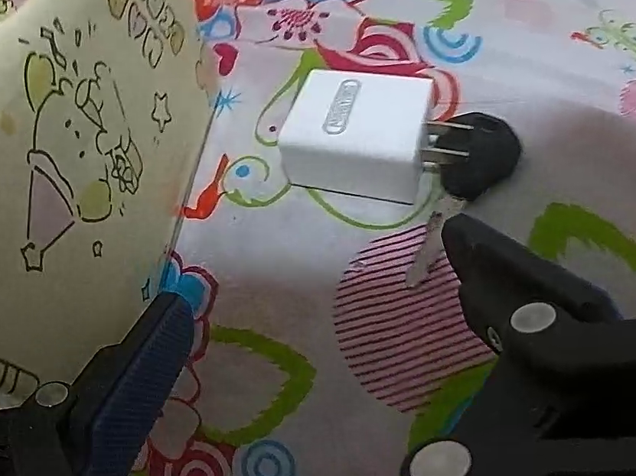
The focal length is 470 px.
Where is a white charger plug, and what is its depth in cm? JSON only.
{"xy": [353, 133], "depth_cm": 14.7}
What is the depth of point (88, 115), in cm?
10.0
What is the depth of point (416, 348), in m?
0.125
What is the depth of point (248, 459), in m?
0.106
